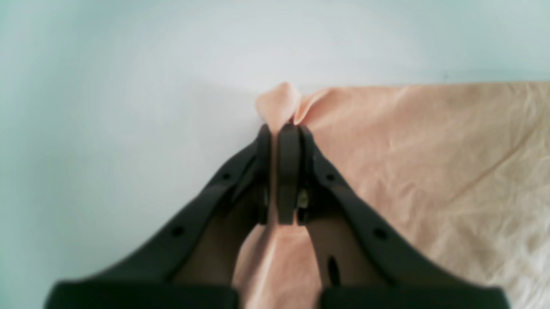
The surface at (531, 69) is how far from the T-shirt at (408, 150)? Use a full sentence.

The straight-line distance between the T-shirt at (408, 150) and the surface at (531, 69) is 141 mm.

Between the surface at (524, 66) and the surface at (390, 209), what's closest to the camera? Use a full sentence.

Comparing the surface at (524, 66) with the surface at (390, 209), the nearer to the camera is the surface at (390, 209).

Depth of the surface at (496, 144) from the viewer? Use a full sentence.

The estimated depth of the surface at (496, 144) from the camera is 171 mm.

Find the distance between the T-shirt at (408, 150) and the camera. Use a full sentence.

The camera is separated from the T-shirt at (408, 150) by 168 mm.

